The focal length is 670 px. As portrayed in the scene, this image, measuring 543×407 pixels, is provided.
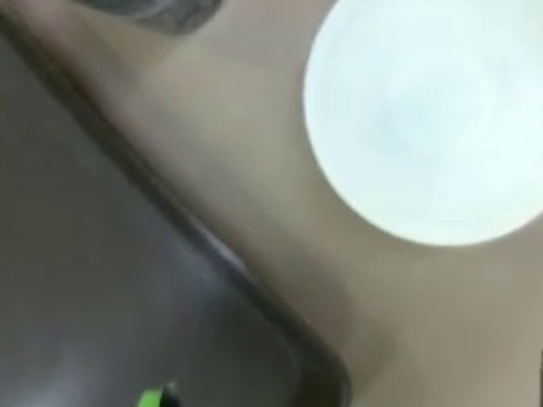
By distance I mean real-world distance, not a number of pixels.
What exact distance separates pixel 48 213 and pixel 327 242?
134mm

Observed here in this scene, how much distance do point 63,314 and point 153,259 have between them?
0.06 metres

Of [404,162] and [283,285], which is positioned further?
[283,285]

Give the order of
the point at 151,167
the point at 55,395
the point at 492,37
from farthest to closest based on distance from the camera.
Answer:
the point at 55,395 → the point at 151,167 → the point at 492,37

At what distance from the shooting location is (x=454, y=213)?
0.798 ft

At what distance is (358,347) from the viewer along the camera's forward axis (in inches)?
11.91

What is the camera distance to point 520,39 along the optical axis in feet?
0.77

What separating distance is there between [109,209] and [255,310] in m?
0.08

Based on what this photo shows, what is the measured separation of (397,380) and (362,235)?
2.82 inches

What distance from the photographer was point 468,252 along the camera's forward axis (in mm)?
292

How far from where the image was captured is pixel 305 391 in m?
0.30

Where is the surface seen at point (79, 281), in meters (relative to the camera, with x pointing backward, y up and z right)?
(-0.312, -0.039, -0.092)

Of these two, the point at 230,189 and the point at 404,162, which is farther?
the point at 230,189

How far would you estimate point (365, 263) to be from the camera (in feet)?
0.98

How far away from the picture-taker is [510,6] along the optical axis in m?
0.23

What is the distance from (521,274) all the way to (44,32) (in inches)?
9.97

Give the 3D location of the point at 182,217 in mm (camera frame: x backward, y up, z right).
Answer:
(-302, -7, -41)

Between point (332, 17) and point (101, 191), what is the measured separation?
0.14 metres

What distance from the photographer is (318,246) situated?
11.79 inches

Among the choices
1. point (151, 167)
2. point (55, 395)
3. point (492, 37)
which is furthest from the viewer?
point (55, 395)

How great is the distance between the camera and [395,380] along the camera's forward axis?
303 millimetres

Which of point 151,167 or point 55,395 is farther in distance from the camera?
point 55,395

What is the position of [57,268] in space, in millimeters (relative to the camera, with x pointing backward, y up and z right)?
(-313, -33, -104)
